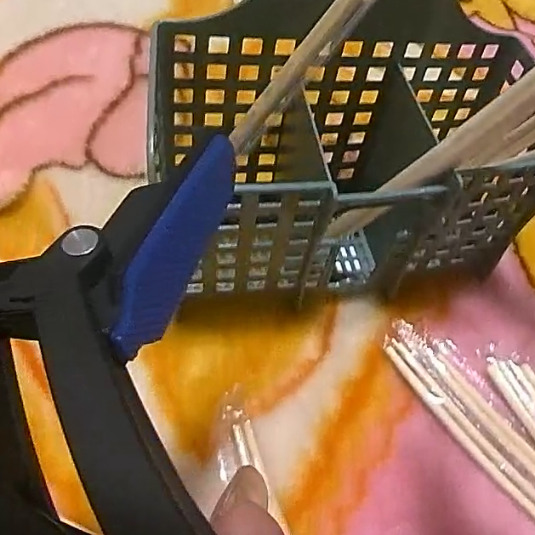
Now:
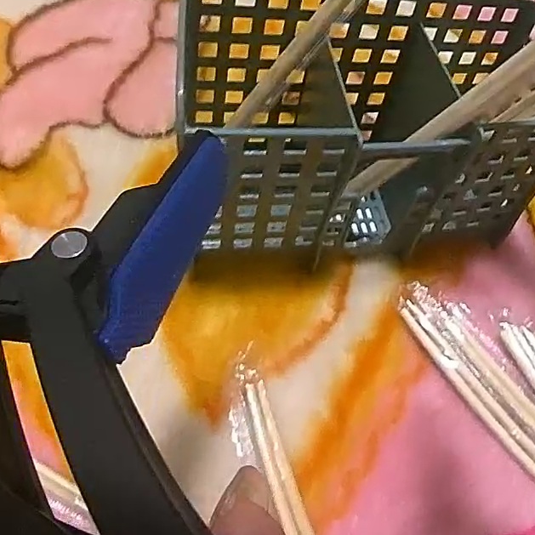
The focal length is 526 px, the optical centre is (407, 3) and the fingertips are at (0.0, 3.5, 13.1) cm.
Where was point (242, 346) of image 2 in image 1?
[229, 387]
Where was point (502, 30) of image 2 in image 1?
[482, 66]
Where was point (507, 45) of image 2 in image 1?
[487, 83]
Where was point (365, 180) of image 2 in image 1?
[346, 224]
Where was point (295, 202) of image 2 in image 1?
[275, 248]
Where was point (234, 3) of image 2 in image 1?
[207, 51]
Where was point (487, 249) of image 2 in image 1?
[474, 283]
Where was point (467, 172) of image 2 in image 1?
[448, 214]
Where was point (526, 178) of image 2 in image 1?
[510, 215]
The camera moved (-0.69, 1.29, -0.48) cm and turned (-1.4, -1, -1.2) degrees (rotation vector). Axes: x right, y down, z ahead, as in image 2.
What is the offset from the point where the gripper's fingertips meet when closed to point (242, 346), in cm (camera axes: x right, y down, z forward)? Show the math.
Match in image 1: (229, 387)
Lens distortion: too large to triangulate
Depth: about 18.8 cm
Right of the camera: about -7.3 cm
Down from the camera: about 15.2 cm
Offset = (right, down, depth) - fingertips = (-7.3, 15.2, 18.8) - (0.0, 3.5, 13.1) = (-7.3, 11.7, 5.7) cm
Between the fingers? no
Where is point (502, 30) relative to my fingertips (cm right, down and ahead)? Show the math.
Match in image 1: (482, 66)
Lens distortion: small
Corrected for the turn = (482, 66) rotated by (1.4, 1, 1.2) degrees = (490, 55)
Shift in y = 55 - 30 = 25 px
Pixels from centre = 55 - 3 = 52 px
Depth = (focal length * move down - pixels from centre * move ahead) / shift = (526 * 1.29 - 52 * (-0.48)) / 25 = (678.54 - (-24.96)) / 25 = 703.5 / 25 = 28.1 cm
Right of the camera = (x - centre x) * depth / focal length = (502 - 407) * 28.1 / 526 = 5.1 cm
Down from the camera = (y - centre y) * depth / focal length = (30 - 3) * 28.1 / 526 = 1.4 cm
Offset = (right, down, depth) - fingertips = (5.1, 1.4, 28.1) - (0.0, 3.5, 13.1) = (5.1, -2.1, 15.0) cm
Between the fingers? no
